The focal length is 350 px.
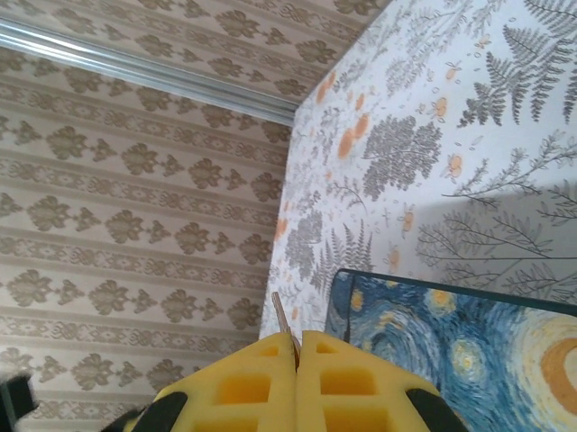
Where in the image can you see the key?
(284, 327)

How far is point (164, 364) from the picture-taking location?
2.313ft

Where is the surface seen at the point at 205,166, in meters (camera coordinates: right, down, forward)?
(-0.187, -0.108, 0.764)

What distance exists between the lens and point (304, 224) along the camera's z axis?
55.1 cm

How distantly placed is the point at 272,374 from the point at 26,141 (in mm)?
799

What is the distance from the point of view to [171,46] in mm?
653

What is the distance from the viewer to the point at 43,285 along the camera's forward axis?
2.146 feet

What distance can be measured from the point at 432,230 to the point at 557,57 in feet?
0.430

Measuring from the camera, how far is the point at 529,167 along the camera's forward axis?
19.9 centimetres

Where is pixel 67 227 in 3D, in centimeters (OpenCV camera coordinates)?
(-43.3, 2.2, 67.4)

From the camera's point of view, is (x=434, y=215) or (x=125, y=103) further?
(x=125, y=103)

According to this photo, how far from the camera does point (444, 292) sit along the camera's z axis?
0.466ft

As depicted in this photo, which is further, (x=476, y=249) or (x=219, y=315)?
(x=219, y=315)

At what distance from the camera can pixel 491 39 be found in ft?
0.806

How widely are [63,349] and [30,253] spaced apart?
0.192m

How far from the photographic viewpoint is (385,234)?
1.079 ft

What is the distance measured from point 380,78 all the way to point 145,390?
2.297 ft

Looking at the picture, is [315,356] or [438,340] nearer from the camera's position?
[315,356]
